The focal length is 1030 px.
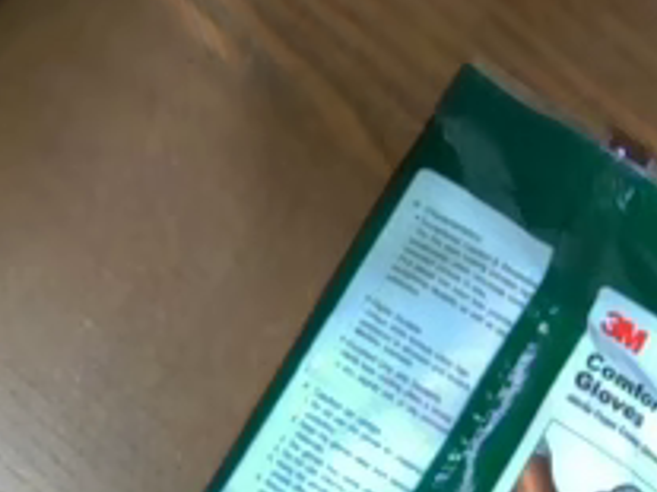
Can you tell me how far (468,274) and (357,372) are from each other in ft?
0.160

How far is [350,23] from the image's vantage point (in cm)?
35.2

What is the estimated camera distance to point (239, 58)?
1.129ft

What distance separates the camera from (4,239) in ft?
1.065

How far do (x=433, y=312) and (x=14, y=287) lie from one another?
135 millimetres

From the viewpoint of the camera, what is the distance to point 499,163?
354mm

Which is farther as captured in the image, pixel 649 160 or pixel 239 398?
pixel 649 160

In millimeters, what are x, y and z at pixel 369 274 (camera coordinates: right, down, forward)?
(12, 9, 340)

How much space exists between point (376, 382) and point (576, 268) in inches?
3.04

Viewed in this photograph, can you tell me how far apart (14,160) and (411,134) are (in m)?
0.132

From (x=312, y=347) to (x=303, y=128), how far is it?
73 mm

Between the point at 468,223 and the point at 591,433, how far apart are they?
0.077 metres

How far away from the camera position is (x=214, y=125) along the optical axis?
34.1cm

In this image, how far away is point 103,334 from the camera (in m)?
0.328

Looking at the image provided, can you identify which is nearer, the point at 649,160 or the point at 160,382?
the point at 160,382

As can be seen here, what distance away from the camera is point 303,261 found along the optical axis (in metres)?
0.342

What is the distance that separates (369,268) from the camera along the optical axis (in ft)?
1.119

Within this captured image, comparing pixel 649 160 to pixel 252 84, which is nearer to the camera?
pixel 252 84

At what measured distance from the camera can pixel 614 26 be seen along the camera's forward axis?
37.0 centimetres

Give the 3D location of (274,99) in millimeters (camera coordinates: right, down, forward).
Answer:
(-19, -49, 345)

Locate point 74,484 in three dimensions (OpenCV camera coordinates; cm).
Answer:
(-8.2, 7.6, 32.3)
